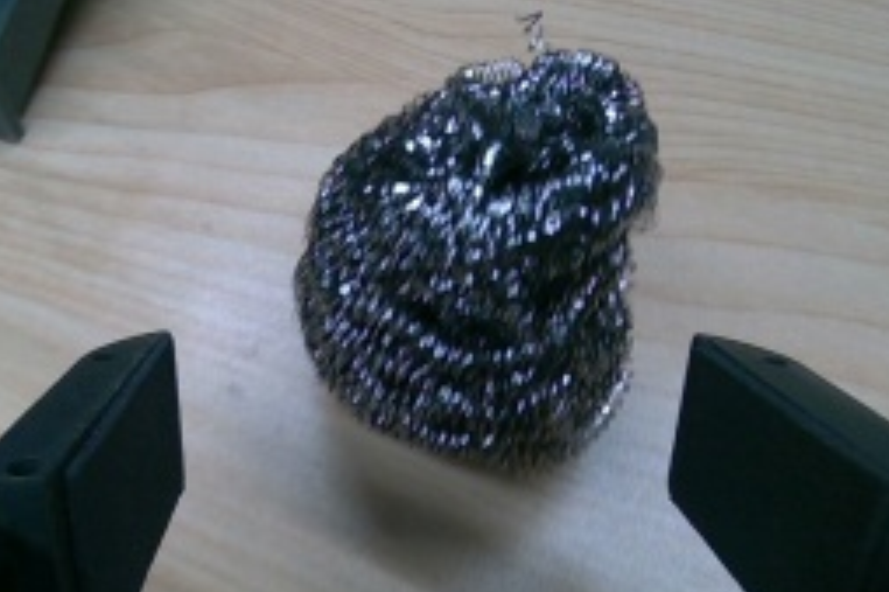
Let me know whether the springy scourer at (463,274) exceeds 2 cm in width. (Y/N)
Y
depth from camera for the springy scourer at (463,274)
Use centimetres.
10.1 cm
